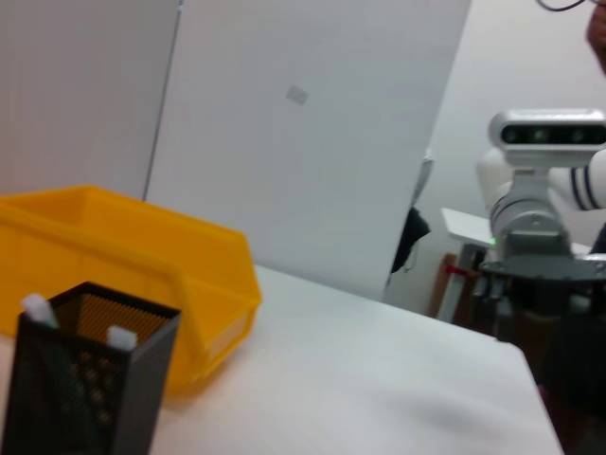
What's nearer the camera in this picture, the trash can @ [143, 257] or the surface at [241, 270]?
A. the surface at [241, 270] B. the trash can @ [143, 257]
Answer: B
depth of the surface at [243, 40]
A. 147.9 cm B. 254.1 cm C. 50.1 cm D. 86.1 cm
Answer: D
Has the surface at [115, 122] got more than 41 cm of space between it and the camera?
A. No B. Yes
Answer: B
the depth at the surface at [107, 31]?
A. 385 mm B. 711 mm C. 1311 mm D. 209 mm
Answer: B
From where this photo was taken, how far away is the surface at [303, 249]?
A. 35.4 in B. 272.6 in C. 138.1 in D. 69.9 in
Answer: A
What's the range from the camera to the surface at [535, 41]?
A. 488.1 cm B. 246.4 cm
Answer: B
